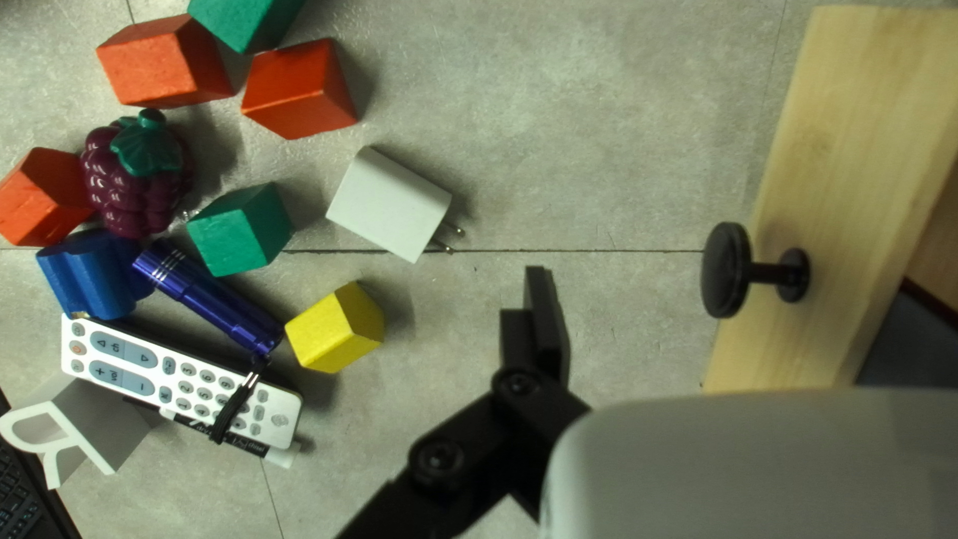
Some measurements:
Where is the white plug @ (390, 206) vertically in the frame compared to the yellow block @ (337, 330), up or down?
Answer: up
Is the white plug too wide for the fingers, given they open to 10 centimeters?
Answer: nope
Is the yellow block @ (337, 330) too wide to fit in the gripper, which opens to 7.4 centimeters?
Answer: nope
